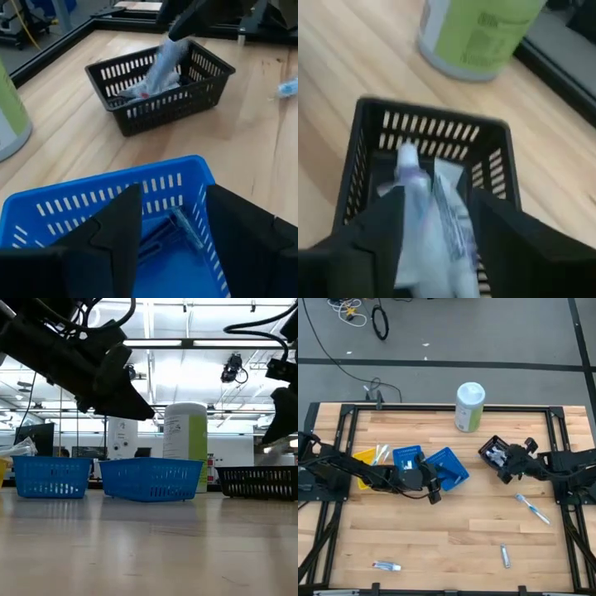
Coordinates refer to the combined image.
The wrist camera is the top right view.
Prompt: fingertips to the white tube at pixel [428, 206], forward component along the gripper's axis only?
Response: 2.6 inches.

